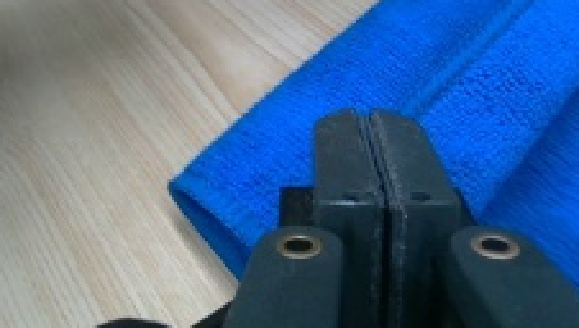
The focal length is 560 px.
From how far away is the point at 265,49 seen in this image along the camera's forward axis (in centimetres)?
18.8

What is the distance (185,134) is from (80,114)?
39 millimetres

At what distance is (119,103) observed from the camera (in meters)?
0.19

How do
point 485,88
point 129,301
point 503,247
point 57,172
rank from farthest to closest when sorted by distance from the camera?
point 57,172, point 129,301, point 485,88, point 503,247

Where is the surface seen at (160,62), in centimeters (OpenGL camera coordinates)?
(-4.5, 3.5, -19.4)

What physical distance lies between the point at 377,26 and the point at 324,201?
116mm

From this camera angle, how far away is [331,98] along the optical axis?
168 millimetres

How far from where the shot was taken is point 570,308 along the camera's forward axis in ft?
0.19

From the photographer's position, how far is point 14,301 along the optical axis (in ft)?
0.52

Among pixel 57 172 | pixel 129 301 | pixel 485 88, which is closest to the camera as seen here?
pixel 485 88

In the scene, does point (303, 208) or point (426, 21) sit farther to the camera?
point (426, 21)

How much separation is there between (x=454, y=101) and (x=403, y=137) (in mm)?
39

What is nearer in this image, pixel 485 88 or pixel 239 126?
pixel 485 88

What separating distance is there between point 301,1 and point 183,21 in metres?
0.04

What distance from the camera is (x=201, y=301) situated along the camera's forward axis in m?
0.15

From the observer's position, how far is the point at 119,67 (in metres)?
0.20

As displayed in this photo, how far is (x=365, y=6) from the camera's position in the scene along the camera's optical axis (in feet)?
0.63

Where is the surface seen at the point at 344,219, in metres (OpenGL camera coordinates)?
(0.008, -0.008, -0.079)

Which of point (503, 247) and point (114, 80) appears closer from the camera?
point (503, 247)

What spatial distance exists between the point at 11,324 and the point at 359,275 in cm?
11.5

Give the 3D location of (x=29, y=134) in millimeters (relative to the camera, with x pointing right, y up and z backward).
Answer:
(-86, 10, -187)

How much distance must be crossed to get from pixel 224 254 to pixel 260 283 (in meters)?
0.08

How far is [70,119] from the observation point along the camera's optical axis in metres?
0.19
